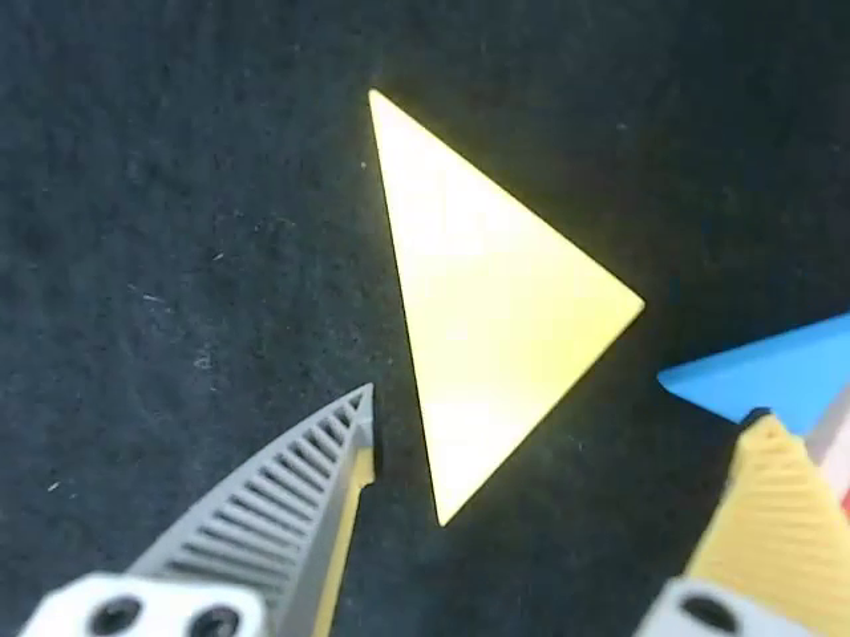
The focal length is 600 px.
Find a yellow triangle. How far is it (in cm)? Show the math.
Pixel: (485, 333)
Edges: (405, 307), (610, 274)
Apparent span = √((610 − 405)² + (307 − 274)²) = 208 px
True span ≈ 4.3 cm
Distance from the camera = focal length × true span / apparent span = 600 × 4.3 / 208 = 12.4 cm
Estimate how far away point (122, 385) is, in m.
0.137
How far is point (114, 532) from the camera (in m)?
0.152
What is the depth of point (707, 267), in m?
0.125
